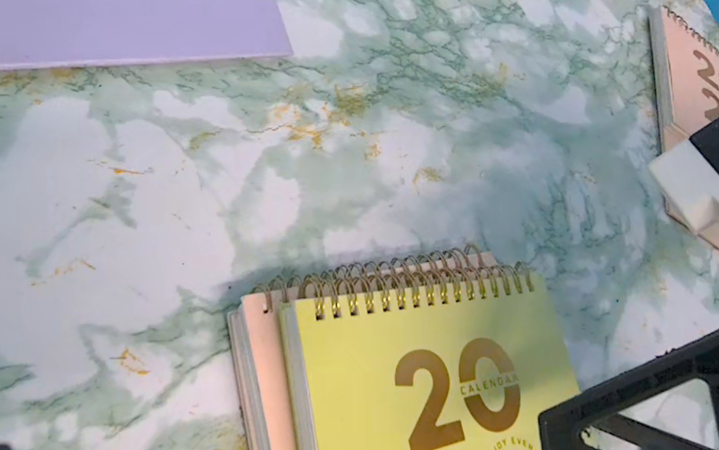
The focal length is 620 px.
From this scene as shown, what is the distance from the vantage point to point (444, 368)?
28.5 centimetres

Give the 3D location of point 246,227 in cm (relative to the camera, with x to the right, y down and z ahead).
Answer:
(-5.2, -0.1, 28.3)

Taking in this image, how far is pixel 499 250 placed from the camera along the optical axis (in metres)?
0.371

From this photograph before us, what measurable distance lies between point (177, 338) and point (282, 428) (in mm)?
52

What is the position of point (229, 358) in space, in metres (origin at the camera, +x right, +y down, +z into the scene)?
(-0.054, 0.049, 0.261)

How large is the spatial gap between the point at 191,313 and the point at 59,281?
0.173ft

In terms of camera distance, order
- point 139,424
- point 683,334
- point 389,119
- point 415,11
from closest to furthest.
point 139,424, point 389,119, point 415,11, point 683,334

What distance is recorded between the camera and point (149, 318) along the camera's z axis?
0.248m

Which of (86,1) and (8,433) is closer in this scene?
(8,433)

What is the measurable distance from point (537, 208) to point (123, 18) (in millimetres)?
267

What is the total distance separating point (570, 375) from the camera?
328 millimetres

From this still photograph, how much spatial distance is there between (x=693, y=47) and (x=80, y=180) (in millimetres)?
557

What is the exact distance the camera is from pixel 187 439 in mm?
243

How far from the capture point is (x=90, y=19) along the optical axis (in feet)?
0.865

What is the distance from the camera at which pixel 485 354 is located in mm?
301

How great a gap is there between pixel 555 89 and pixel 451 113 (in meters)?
0.117

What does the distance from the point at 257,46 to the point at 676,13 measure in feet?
1.506

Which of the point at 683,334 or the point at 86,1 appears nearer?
the point at 86,1

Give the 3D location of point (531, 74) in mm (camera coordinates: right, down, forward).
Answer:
(123, -104, 450)

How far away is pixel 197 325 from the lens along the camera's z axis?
10.13 inches

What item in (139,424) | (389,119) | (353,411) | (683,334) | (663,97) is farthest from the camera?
(663,97)

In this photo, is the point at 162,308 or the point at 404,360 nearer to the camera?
the point at 162,308

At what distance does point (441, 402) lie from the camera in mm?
278
